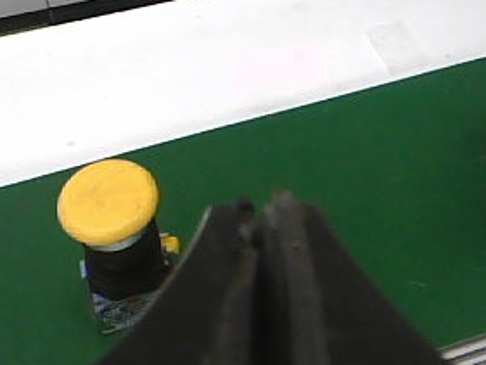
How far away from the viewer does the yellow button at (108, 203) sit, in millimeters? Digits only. 298
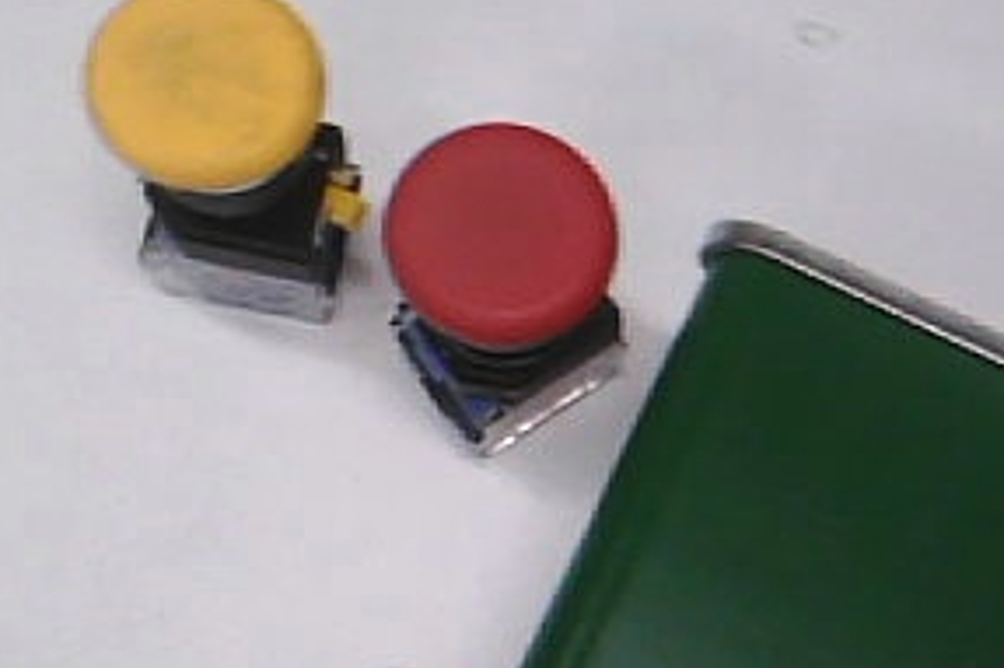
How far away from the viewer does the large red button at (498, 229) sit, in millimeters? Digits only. 277
